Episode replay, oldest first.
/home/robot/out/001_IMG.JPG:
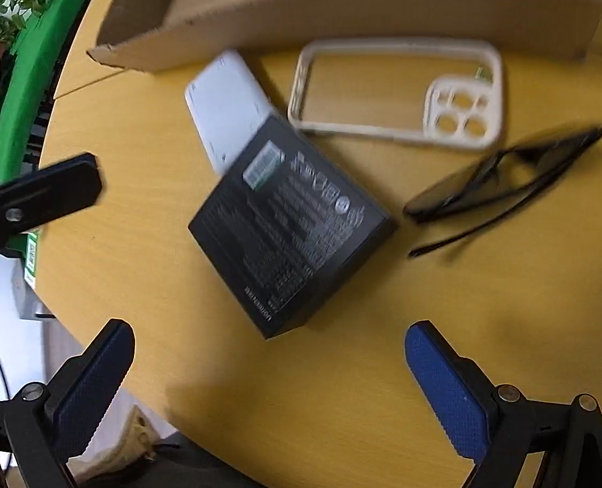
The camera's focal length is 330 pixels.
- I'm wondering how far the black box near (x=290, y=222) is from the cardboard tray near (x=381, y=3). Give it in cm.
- 14.1 centimetres
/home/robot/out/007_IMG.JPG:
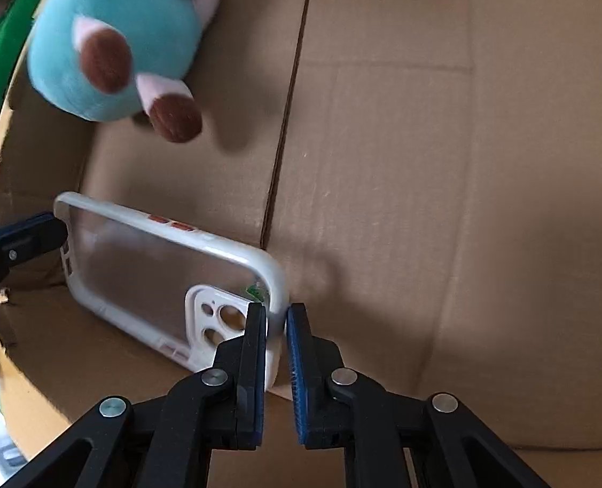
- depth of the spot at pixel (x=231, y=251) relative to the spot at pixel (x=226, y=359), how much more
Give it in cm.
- 2.9 centimetres
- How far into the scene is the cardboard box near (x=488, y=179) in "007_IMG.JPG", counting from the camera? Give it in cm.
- 11.2 centimetres
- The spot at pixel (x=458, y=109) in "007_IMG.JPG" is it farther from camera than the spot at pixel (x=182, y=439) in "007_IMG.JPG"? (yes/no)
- Yes
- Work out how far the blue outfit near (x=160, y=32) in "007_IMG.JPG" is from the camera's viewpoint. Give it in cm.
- 11.1 centimetres
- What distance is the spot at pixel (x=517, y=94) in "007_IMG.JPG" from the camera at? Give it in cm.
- 10.5 centimetres
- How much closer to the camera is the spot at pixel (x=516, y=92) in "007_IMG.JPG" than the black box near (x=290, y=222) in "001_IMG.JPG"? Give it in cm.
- 7.7 centimetres
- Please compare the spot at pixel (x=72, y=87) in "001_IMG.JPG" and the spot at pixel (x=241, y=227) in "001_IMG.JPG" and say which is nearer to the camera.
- The spot at pixel (x=241, y=227) in "001_IMG.JPG"
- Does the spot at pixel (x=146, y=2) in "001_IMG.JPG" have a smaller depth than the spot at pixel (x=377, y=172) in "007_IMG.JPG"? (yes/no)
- No
